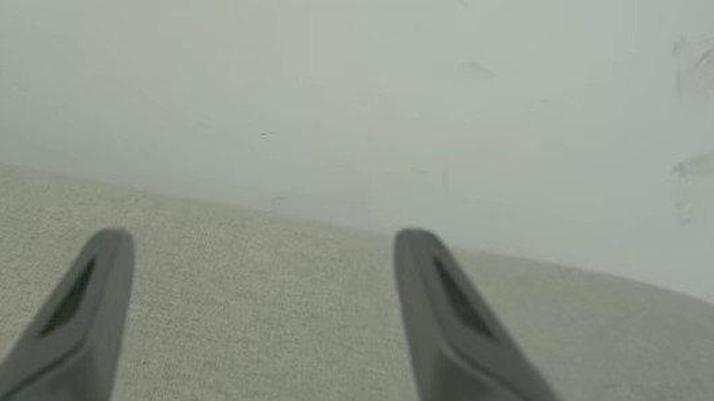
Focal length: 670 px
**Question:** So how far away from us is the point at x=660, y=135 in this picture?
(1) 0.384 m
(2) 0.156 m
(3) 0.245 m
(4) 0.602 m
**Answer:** (4)

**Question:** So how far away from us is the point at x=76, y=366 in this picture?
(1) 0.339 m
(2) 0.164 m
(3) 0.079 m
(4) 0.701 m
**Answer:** (3)

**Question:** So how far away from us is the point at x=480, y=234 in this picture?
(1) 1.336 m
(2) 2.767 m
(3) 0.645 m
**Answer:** (3)

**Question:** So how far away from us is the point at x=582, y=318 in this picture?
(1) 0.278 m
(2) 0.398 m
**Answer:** (2)

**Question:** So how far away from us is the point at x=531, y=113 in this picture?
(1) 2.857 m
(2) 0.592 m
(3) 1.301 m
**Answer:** (2)

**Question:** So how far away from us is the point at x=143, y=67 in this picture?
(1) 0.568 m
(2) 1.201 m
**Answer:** (1)

